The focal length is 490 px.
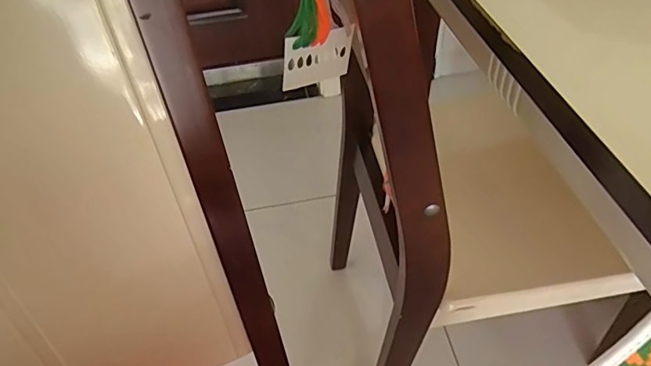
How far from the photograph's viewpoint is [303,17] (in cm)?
48.5

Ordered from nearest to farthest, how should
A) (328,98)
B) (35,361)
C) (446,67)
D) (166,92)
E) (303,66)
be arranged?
(166,92)
(35,361)
(303,66)
(328,98)
(446,67)

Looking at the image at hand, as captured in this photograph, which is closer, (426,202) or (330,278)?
(426,202)

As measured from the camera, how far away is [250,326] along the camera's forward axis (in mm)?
375

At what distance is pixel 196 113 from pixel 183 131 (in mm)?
14

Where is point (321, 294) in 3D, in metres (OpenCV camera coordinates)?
(-0.008, 0.259, 1.133)

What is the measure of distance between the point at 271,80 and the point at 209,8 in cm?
32.0

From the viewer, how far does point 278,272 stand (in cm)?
110.3

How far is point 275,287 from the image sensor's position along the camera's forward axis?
3.634ft

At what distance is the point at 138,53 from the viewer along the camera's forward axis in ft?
0.853

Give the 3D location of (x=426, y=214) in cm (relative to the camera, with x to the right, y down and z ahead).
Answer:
(9.4, 2.9, 45.4)

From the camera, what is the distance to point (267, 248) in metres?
1.119

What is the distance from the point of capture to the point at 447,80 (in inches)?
63.43

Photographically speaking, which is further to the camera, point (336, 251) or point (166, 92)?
point (336, 251)

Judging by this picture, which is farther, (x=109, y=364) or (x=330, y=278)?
(x=330, y=278)

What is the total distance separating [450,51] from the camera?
63.90 inches

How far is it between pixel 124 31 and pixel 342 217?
0.748 meters

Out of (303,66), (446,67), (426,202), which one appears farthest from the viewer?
(446,67)

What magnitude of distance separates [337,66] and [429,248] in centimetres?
22.6

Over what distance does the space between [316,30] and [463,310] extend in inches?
14.61

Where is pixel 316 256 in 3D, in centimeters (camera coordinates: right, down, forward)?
(-2.0, 16.8, 111.3)

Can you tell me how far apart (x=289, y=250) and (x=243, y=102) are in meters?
0.747

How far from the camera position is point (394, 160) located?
0.391 meters
